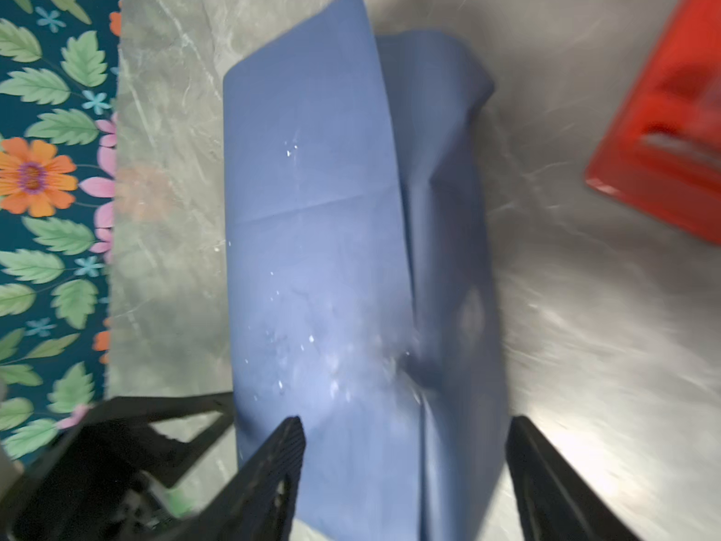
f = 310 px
On which side, left or right, of the fingers is the red tape dispenser? Answer in JSON.
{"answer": "right"}
Looking down the gripper's axis, how far ahead of the tips is the red tape dispenser, in inches? Answer in JSON.
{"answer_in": 0.8}
Looking at the wrist camera feed, what's the up/down separation between the red tape dispenser and the gripper's pointing line, in inches? Answer in JSON. Count up as positive.
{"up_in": 2.9}
